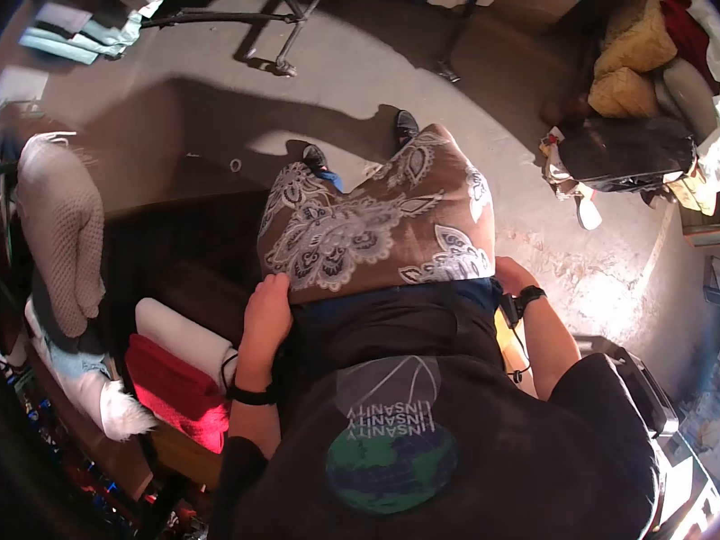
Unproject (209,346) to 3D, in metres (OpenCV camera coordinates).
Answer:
(-0.300, 0.152, 0.476)

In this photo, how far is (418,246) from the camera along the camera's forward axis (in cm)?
43.6

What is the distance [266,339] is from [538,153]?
4.211 feet

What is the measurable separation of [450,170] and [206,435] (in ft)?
2.492

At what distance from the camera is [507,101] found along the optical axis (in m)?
0.893

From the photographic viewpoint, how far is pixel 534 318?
42.3 cm

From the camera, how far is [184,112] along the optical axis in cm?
135.1

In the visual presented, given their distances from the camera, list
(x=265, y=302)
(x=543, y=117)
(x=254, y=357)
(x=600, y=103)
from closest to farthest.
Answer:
1. (x=254, y=357)
2. (x=265, y=302)
3. (x=600, y=103)
4. (x=543, y=117)

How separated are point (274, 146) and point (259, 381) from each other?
1.074 meters

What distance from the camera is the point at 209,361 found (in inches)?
18.20

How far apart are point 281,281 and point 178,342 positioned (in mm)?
263

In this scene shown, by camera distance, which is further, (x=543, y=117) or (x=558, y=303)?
(x=558, y=303)

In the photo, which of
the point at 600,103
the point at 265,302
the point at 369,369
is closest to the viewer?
the point at 369,369

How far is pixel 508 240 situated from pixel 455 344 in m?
0.985

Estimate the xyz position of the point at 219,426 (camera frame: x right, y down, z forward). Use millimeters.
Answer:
(-305, 334, 463)

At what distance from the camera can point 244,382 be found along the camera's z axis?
37.2 cm

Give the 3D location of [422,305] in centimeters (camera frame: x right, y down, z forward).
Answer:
(8.7, 4.9, 37.7)

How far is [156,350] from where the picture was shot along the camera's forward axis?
0.431 meters

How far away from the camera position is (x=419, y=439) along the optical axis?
0.730ft

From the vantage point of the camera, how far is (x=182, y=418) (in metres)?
0.443

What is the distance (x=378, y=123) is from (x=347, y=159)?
0.204 m

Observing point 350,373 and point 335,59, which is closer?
point 350,373

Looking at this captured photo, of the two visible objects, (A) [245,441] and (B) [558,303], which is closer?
(A) [245,441]
